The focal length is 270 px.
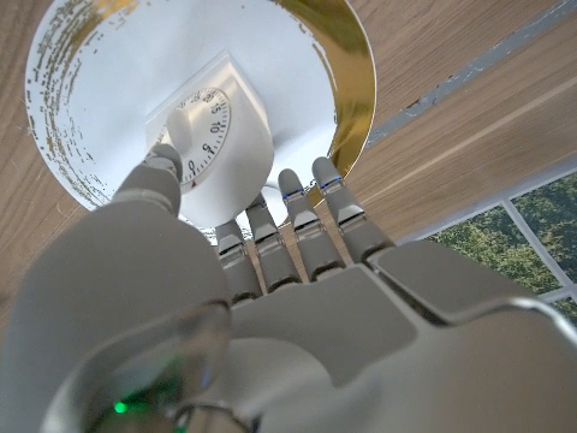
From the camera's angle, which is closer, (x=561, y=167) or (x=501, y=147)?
(x=501, y=147)

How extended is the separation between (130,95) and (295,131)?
13.1 cm

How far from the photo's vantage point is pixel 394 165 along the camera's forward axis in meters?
0.324

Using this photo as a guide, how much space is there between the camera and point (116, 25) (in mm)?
144

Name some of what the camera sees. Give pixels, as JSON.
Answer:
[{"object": "white square timer", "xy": [213, 126]}]

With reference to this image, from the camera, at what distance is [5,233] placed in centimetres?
23.9

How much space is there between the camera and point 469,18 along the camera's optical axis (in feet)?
0.695

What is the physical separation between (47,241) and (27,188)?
3.14 inches

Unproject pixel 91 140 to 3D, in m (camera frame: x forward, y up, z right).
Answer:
(0.189, 0.053, -0.148)

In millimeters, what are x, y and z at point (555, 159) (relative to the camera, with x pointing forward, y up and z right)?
(415, 72, 366)

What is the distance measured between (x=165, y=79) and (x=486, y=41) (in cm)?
24.6

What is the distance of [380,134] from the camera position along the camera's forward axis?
0.911 ft

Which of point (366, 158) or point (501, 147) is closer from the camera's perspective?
point (366, 158)

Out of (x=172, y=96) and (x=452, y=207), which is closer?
(x=172, y=96)

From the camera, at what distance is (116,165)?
0.211 meters

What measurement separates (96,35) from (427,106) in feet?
0.872

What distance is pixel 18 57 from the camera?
5.67 inches

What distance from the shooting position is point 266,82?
197mm
